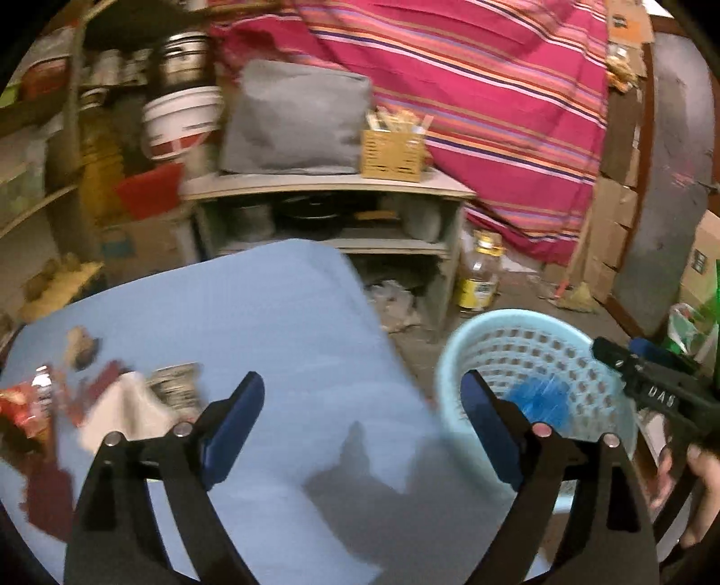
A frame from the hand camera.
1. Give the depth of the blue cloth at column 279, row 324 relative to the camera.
0.316 m
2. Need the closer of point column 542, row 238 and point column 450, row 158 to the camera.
point column 450, row 158
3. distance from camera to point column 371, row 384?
0.250 m
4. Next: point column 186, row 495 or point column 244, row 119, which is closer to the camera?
point column 186, row 495
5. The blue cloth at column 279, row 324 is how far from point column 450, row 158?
0.954 m
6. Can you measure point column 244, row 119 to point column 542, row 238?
1.420 m
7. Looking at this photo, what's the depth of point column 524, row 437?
0.065 m
